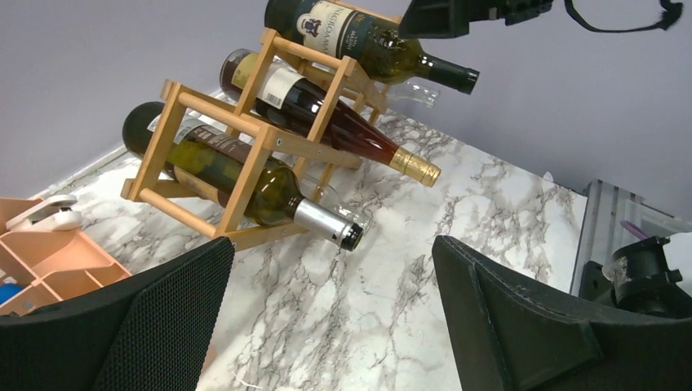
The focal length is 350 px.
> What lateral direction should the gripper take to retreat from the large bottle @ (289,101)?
Right
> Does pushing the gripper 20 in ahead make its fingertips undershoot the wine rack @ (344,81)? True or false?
False
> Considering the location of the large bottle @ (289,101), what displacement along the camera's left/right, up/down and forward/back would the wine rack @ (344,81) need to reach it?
Left by 2.8 in, then down by 0.5 in, then forward by 1.6 in
